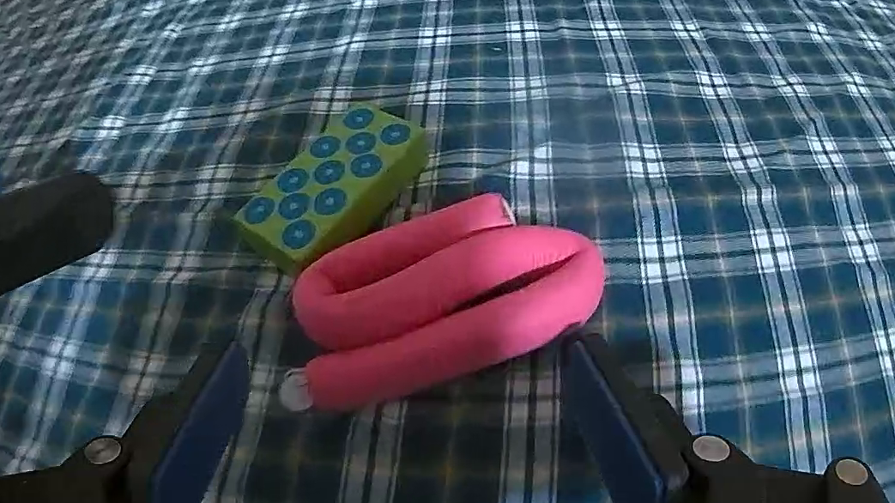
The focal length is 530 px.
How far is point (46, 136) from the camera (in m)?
0.236
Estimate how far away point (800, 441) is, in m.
0.099
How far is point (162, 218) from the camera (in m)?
0.182
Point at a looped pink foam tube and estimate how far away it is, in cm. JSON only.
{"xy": [451, 293], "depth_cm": 12.6}
